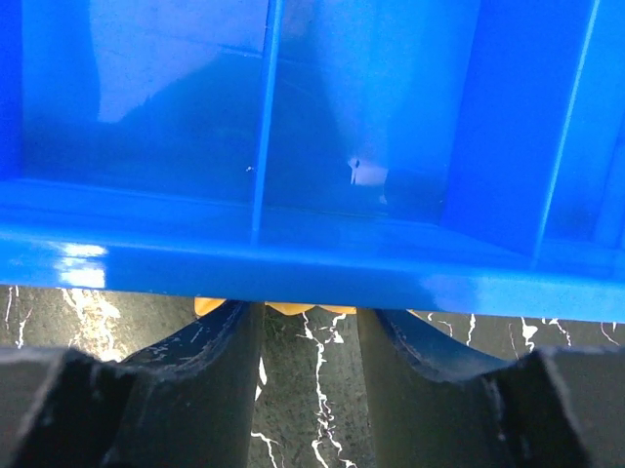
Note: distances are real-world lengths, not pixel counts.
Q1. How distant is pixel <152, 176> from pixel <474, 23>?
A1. ~14.2 cm

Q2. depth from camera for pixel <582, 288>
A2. ~8.9 cm

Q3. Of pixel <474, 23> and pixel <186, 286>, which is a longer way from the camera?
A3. pixel <474, 23>

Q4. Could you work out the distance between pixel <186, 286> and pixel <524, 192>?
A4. ~10.4 cm

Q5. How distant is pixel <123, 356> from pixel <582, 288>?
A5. ~16.3 cm

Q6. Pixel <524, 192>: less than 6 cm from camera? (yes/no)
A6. no

